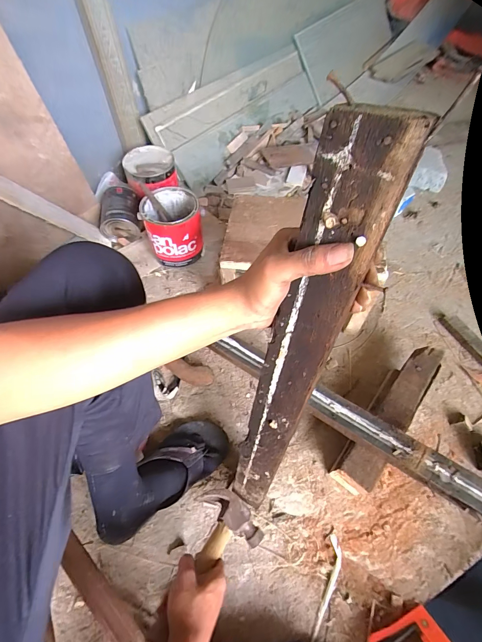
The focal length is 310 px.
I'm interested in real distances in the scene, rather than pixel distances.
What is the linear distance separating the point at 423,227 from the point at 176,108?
0.899 metres

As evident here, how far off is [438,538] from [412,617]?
0.409ft

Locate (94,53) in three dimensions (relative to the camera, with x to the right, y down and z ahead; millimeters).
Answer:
(-392, -718, 832)

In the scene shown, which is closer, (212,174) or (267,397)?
(267,397)

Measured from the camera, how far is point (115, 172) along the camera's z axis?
41.45 inches

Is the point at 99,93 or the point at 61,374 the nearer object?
the point at 61,374

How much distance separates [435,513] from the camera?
55.4 cm

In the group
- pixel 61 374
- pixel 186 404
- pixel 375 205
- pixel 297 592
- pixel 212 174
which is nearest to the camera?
pixel 375 205

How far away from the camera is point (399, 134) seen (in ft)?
0.583

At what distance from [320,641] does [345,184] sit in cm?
66.6

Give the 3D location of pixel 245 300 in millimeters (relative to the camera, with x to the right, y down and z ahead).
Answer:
(4, -18, 279)

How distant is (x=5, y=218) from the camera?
29.15 inches

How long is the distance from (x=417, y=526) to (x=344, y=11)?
2.113 m

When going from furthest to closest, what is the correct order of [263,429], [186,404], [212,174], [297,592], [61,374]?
1. [212,174]
2. [186,404]
3. [297,592]
4. [263,429]
5. [61,374]

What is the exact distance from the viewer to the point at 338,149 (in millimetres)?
198

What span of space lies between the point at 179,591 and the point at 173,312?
369mm

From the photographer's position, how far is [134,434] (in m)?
0.460

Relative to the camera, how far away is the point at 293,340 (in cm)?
30.2

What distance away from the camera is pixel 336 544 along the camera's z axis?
542 mm

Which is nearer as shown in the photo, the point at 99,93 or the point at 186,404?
the point at 186,404

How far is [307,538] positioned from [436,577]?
0.207 metres

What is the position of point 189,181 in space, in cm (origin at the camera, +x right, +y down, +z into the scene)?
(-18.0, -49.1, 109.0)

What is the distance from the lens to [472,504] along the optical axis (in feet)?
1.456
